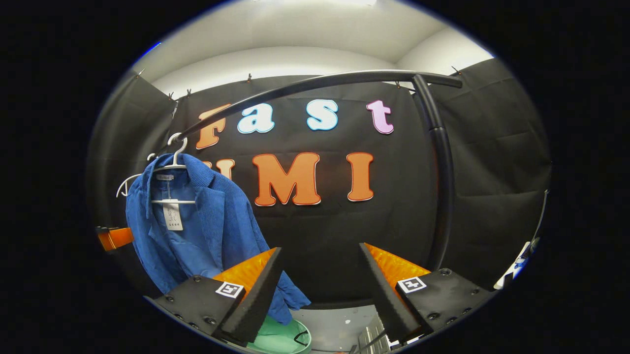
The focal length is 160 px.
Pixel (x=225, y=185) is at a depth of 0.353 metres.
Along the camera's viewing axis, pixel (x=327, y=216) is 0.872 metres out.
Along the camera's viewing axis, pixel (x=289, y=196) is 0.861 metres out.
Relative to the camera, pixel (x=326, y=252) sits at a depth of 0.860 metres.
